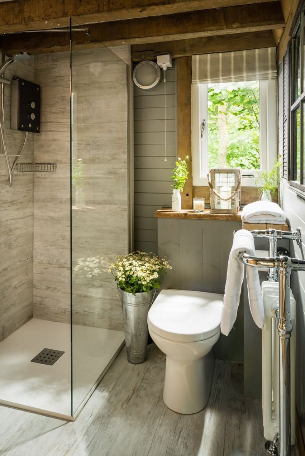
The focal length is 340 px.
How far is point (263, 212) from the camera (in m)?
1.941
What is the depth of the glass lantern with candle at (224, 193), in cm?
238.7
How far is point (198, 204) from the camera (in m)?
2.449
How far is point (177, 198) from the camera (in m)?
2.502
